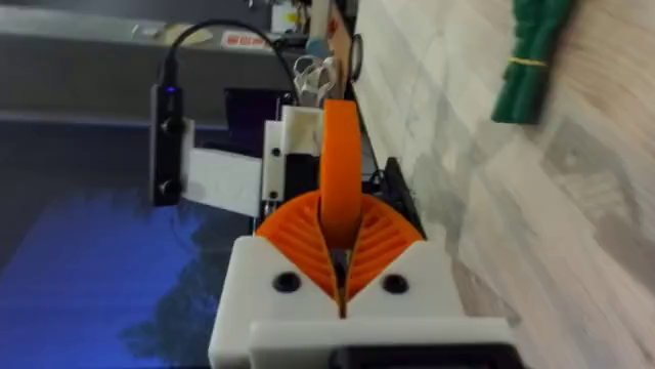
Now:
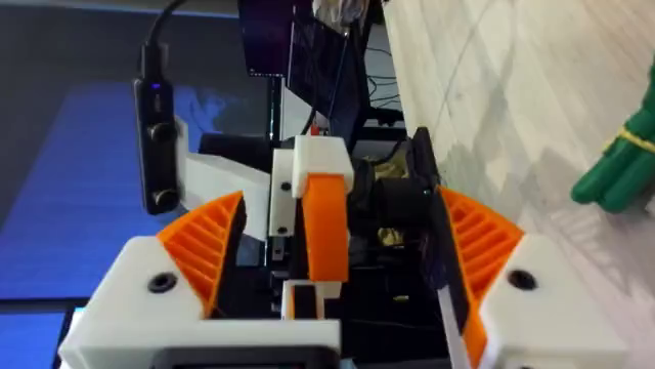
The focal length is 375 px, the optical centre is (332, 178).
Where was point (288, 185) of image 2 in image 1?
[277, 149]
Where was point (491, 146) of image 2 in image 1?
[443, 140]
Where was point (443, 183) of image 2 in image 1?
[412, 194]
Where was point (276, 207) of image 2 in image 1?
[268, 172]
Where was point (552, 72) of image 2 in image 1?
[473, 65]
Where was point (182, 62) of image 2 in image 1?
hidden
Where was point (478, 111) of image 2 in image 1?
[431, 120]
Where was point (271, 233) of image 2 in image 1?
[264, 197]
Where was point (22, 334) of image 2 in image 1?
out of view
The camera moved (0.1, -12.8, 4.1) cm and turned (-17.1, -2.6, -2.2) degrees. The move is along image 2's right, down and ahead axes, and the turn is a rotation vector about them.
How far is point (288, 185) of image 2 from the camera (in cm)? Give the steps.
In image 1: (277, 149)
Lens distortion: small
Without the rotation = (277, 149) rotated by (17.1, 2.6, 2.2) degrees = (295, 29)
Parallax in y = 29 - 185 = -156 px
Pixels from centre = 29 - 178 = -149 px
Depth = (focal length × move down - pixels from centre × move ahead) / parallax = (375 × (-12.8) - (-149) × 4.1) / (-156) = (-4800 - (-610.9)) / (-156) = -4189.1 / (-156) = 26.9 cm
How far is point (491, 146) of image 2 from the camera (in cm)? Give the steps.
In image 1: (443, 140)
Lens distortion: small
Without the rotation = (443, 140) rotated by (17.1, 2.6, 2.2) degrees = (475, 23)
Parallax in y = 23 - 146 = -123 px
Pixels from centre = 23 - 178 = -155 px
Depth = (focal length × move down - pixels from centre × move ahead) / parallax = (375 × (-12.8) - (-155) × 4.1) / (-123) = (-4800 - (-635.5)) / (-123) = -4164.5 / (-123) = 33.9 cm
